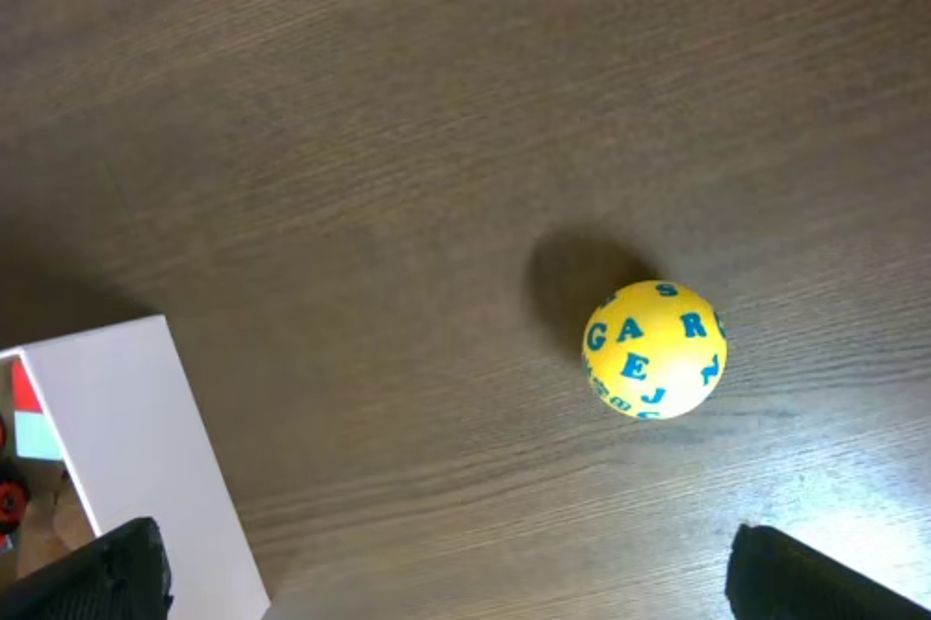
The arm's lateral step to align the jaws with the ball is 0.08 metres right.
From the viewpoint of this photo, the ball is 0.26 metres away.
